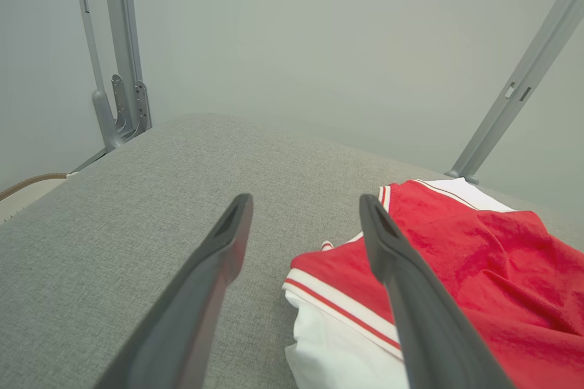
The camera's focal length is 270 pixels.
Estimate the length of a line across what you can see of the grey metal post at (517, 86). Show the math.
Physical size ≈ 6.0 cm
Opposite edges: (508, 80), (531, 94)
Size in the image = √((531 − 508)² + (94 − 80)²) = 27 px
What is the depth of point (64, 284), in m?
0.187
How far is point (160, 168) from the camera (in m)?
0.307
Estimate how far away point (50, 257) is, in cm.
20.1
